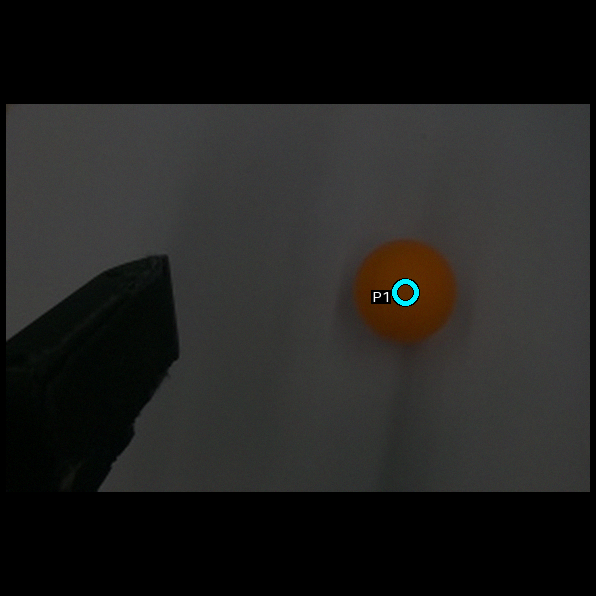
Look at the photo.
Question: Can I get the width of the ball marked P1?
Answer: 3.9 cm

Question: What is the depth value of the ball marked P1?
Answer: 16.3 cm

